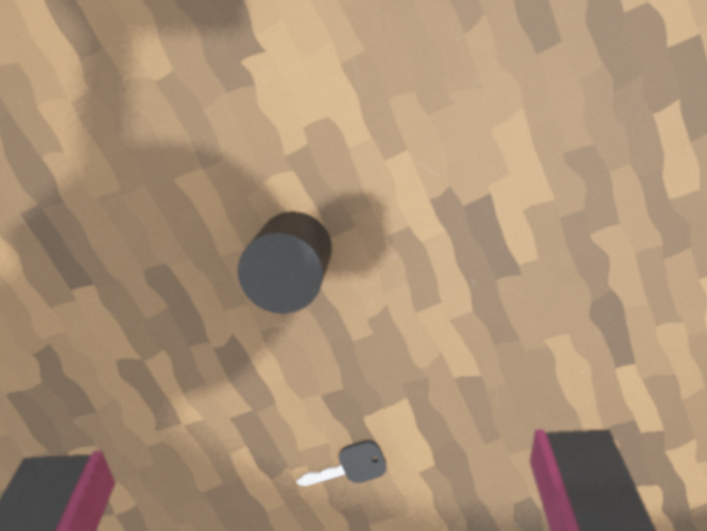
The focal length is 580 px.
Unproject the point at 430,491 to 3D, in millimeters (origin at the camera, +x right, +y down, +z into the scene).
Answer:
(45, 130, 333)

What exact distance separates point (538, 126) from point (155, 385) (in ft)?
0.78

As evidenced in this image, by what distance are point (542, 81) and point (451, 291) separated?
10.8cm

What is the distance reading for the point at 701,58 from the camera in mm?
249

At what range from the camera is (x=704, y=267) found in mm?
279

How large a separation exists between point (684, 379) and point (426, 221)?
0.535ft

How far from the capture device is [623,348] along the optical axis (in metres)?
0.30

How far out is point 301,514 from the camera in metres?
0.34

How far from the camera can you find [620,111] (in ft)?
0.85

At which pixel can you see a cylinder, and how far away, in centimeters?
(286, 263), 25.1 centimeters

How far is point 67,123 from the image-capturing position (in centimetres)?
27.8

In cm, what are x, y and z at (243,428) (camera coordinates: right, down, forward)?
(-6.0, 9.0, 32.7)

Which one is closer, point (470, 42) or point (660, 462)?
point (470, 42)

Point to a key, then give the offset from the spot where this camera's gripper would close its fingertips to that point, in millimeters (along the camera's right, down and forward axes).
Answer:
(352, 465), offset (5, 77, 219)

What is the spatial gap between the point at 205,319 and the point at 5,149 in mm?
122

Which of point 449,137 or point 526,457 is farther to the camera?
point 526,457

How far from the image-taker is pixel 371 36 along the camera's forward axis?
0.841 feet

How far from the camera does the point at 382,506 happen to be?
338 mm
